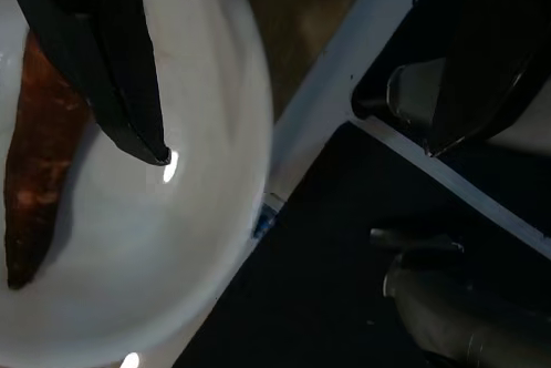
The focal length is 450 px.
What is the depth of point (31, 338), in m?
0.160
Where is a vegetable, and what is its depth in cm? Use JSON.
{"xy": [37, 166], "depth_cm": 16.6}
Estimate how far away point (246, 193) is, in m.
0.149
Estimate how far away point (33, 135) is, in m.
0.163
